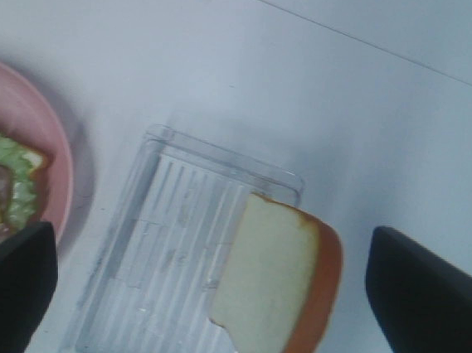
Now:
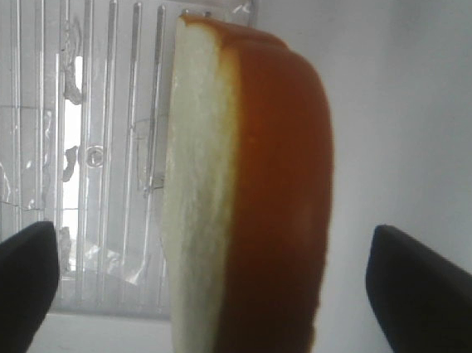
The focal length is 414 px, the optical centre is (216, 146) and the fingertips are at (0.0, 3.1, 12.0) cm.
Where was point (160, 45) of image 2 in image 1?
[235, 204]
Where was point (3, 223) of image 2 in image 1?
[112, 292]
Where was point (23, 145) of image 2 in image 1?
[144, 245]
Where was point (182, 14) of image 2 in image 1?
[252, 192]
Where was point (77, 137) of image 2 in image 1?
[177, 246]
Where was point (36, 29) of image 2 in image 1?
[174, 183]
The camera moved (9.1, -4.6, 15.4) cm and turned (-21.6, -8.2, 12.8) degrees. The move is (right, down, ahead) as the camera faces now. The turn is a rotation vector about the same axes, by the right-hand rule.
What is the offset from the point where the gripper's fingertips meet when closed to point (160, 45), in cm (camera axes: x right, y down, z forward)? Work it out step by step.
In image 1: (235, 204)
Lens distortion: small
Corrected for the turn = (235, 204) rotated by (21.6, 8.2, -12.8) degrees = (291, 33)
Parallax in x = 291 - 160 = 131 px
Pixels from centre = 291 - 216 = 75 px
Depth = (focal length · move right - pixels from centre · move ahead) / parallax = (414 · 9.1 - 75 · 15.4) / 131 = (3767.4 - 1155) / 131 = 2612.4 / 131 = 19.9 cm
Right of the camera = (x - centre x) · depth / focal length = (160 - 216) · 19.9 / 414 = -2.7 cm
Down from the camera = (y - centre y) · depth / focal length = (45 - 146) · 19.9 / 414 = -4.9 cm
From the fingertips = (right, down, depth) - fingertips = (-2.7, -4.9, 19.9) - (0.0, 3.1, 12.0) = (-2.7, -8.0, 7.9) cm
If I closed now, would that point be between the fingertips? no
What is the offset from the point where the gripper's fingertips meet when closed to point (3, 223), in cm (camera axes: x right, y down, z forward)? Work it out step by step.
In image 1: (112, 292)
Lens distortion: small
Corrected for the turn = (112, 292) rotated by (21.6, 8.2, -12.8) degrees = (193, 141)
Parallax in x = 193 - 3 = 190 px
Pixels from centre = 193 - 216 = -23 px
Depth = (focal length · move right - pixels from centre · move ahead) / parallax = (414 · 9.1 - (-23) · 15.4) / 190 = (3767.4 - (-354.2)) / 190 = 4121.6 / 190 = 21.7 cm
Right of the camera ≈ -11.0 cm
Down from the camera ≈ 4.0 cm
From the fingertips = (right, down, depth) - fingertips = (-11.0, 4.0, 21.7) - (0.0, 3.1, 12.0) = (-11.0, 0.9, 9.7) cm
If I closed now, would that point be between the fingertips? no
